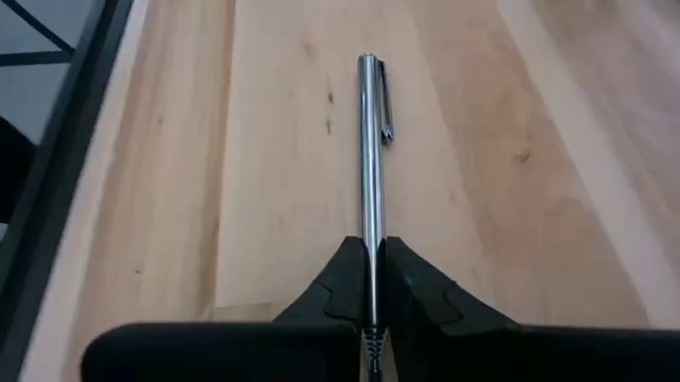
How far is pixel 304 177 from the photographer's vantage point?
100 mm

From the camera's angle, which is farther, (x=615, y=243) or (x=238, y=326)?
(x=615, y=243)

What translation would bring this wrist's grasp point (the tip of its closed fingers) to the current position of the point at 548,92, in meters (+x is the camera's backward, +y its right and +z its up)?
(-0.004, 0.058, 0.052)

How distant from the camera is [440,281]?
75mm

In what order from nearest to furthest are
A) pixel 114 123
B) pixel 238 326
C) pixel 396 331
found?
pixel 238 326 < pixel 396 331 < pixel 114 123

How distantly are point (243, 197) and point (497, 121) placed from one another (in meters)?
0.081

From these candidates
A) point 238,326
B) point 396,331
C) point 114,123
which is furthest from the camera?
point 114,123

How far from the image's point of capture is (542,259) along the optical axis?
9.1cm

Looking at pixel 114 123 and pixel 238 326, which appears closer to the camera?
pixel 238 326

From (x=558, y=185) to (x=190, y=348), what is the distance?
104 mm

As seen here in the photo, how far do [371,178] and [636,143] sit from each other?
85 millimetres

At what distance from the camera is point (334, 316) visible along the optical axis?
0.198 feet

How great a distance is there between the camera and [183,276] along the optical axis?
0.087 m

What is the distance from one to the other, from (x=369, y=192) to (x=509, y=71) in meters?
0.068

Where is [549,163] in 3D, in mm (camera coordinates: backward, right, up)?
(-103, 63, 9)

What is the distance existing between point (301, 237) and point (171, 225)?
1.39 inches

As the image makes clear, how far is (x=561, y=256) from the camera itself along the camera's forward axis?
0.091 m

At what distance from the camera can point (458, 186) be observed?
99 millimetres

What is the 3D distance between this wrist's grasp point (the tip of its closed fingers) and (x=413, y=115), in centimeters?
4.5

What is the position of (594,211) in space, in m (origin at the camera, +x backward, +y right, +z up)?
(-0.097, 0.072, -0.005)

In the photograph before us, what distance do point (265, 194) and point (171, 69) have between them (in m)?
0.058

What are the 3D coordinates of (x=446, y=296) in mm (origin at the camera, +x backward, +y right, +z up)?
(-68, 21, -21)

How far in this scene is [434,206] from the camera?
0.097 meters

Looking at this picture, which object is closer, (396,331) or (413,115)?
(396,331)

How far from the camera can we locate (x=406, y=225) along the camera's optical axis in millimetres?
95

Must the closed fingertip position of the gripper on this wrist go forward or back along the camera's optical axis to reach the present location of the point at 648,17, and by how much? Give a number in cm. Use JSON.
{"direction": "forward", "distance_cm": 2.1}

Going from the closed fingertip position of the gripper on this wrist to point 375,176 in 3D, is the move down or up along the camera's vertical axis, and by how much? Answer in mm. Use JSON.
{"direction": "up", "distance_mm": 23}
